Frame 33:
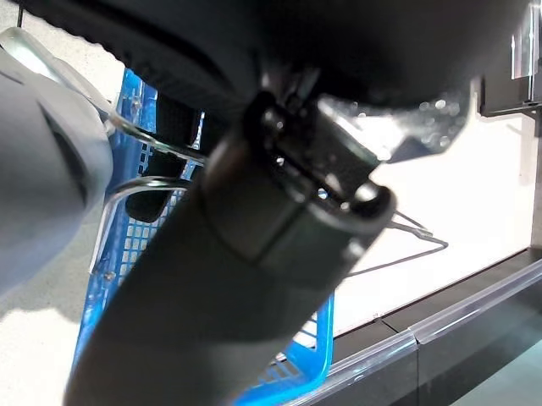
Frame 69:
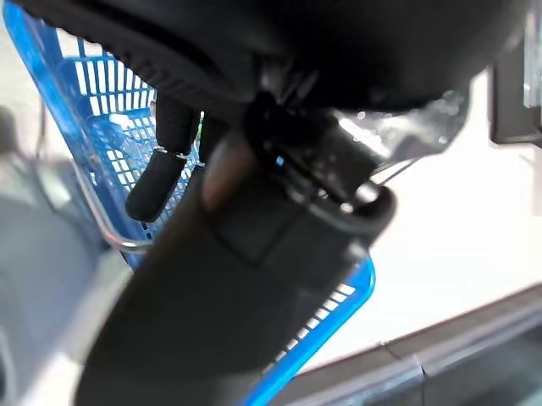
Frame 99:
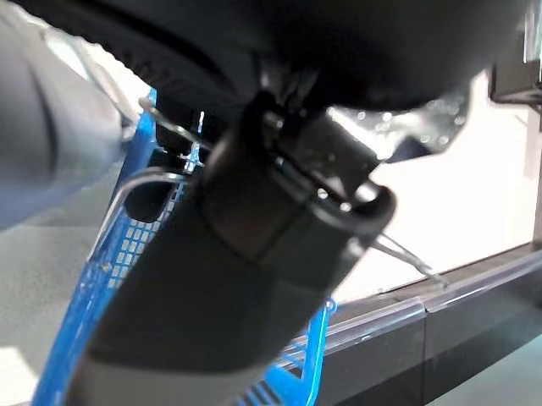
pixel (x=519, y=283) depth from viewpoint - 0.77 metres
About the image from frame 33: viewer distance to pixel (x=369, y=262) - 0.73 metres
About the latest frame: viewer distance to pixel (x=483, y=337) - 0.74 metres
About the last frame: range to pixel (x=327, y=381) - 0.53 metres
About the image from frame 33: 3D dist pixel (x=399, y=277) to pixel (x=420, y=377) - 0.26 metres
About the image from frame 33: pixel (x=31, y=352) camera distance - 0.47 metres
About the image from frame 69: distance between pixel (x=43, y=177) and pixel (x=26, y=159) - 0.04 metres
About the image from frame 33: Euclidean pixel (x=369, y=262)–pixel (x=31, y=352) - 0.79 metres
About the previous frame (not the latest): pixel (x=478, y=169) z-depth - 0.78 metres
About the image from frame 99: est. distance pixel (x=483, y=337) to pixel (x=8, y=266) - 1.16 metres
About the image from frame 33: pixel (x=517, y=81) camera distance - 0.67 metres
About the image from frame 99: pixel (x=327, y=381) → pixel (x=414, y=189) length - 0.56 metres
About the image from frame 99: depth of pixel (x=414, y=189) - 0.75 metres
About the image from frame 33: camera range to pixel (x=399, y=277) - 0.78 metres
